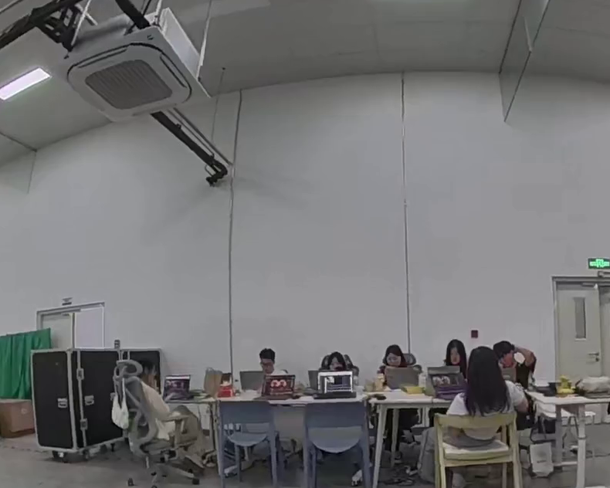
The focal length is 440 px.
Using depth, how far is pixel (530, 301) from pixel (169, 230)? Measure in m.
5.65 meters
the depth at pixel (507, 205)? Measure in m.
5.92 meters
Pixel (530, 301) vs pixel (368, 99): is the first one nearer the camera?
Yes
